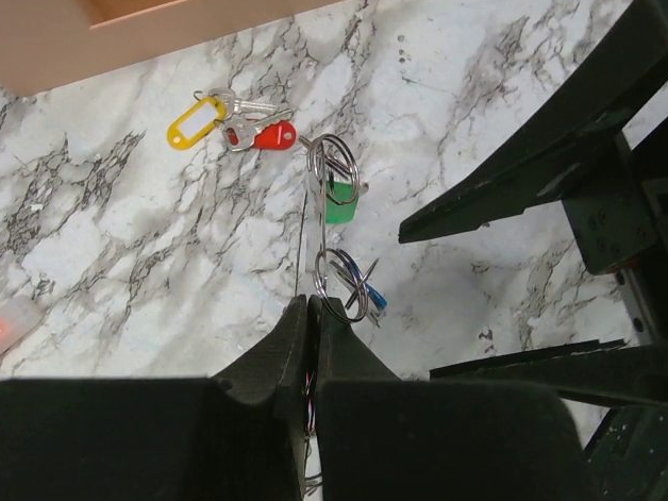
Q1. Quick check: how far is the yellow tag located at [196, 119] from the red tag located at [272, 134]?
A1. 0.057 m

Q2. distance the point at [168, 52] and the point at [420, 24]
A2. 0.195 m

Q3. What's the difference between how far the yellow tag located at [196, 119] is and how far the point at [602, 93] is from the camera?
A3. 0.178 m

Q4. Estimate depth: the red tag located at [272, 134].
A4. 0.304 m

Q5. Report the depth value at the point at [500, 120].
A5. 0.307 m

